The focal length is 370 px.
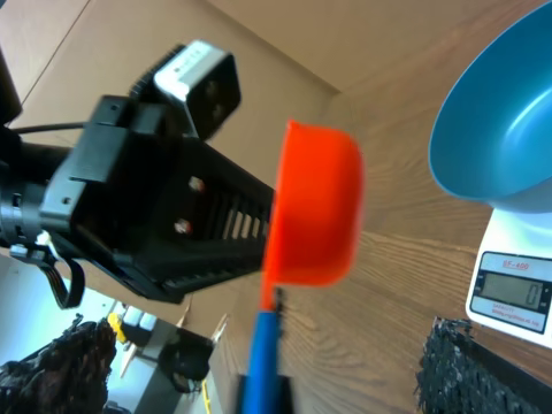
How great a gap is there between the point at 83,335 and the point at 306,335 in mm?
544

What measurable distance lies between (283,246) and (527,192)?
19.5cm

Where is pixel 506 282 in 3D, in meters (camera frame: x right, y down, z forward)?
(0.189, 0.062, 0.307)

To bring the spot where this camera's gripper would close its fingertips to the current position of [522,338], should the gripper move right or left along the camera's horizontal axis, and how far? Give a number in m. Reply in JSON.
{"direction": "right", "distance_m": 0.188}

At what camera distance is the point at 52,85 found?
0.835 meters

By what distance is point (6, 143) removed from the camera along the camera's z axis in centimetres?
17.4

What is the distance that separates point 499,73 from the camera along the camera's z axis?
0.326 m

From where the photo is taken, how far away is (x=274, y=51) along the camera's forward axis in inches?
38.61

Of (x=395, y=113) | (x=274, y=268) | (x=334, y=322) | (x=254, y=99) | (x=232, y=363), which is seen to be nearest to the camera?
(x=274, y=268)

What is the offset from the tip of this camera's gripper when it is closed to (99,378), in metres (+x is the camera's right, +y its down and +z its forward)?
(-0.039, 0.005, -0.010)

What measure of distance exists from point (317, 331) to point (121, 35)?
2.597ft

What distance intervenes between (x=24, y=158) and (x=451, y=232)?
0.397m

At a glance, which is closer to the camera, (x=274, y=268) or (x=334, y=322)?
(x=274, y=268)

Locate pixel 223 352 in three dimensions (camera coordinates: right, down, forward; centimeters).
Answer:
(-12.5, 34.7, 89.0)

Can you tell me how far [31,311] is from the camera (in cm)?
225.0

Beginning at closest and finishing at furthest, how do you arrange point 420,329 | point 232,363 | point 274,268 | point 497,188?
point 274,268 < point 497,188 < point 420,329 < point 232,363

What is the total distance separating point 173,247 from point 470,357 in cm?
11.3

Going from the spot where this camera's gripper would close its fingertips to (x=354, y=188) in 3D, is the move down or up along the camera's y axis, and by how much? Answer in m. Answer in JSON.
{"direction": "up", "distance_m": 0.041}

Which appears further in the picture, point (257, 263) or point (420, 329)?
point (420, 329)

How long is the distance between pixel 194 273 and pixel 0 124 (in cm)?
11.4

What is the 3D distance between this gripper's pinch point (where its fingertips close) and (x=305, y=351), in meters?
0.509

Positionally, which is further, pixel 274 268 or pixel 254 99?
pixel 254 99

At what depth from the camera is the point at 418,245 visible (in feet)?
1.482

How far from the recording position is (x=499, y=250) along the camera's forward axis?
0.322 metres

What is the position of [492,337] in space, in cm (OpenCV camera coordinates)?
(18.4, 11.1, 31.6)

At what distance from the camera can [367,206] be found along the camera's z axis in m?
0.602

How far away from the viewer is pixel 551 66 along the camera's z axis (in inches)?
12.08
